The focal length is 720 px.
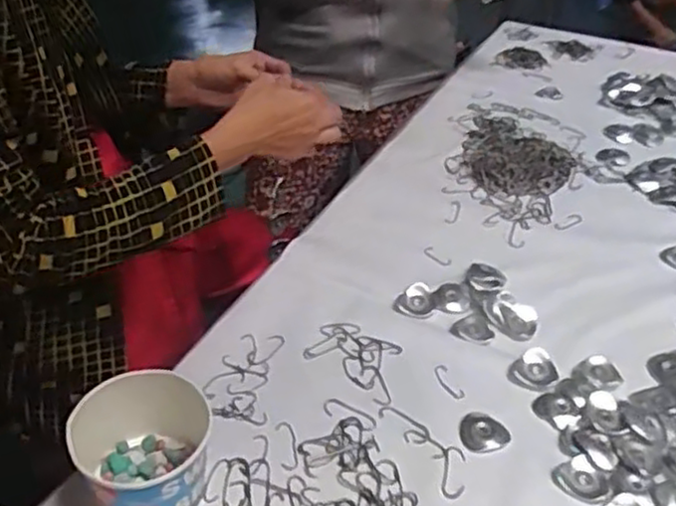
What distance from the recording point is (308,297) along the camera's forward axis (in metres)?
0.689

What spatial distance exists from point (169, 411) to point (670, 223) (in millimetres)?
567

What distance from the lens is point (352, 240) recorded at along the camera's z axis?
758mm

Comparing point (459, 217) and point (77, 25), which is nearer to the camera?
point (77, 25)

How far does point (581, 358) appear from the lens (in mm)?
642

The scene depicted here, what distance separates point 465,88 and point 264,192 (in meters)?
0.385

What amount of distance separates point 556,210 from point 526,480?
0.358 m

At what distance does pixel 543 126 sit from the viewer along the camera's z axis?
3.162 feet

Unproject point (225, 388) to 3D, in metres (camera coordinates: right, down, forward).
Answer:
(-0.096, 0.112, 0.604)

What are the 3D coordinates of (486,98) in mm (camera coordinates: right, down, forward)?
(204, -218, 1018)

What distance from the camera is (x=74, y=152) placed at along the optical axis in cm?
68.1

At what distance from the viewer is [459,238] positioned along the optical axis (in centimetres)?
77.4

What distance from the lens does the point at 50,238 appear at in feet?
1.914

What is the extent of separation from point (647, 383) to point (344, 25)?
2.377 ft

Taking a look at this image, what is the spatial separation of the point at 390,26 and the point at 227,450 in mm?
794

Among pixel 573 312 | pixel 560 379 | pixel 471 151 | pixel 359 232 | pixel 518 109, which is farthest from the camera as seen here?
pixel 518 109

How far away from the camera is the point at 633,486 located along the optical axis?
543 millimetres

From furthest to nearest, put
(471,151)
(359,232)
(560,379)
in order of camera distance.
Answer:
(471,151) > (359,232) > (560,379)

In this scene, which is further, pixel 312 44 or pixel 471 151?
pixel 312 44

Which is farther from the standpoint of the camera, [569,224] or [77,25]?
[569,224]

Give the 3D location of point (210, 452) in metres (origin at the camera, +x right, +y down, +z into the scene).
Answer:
(-0.099, 0.152, 0.555)

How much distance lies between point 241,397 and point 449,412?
16.8 centimetres

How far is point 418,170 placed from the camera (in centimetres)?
87.1
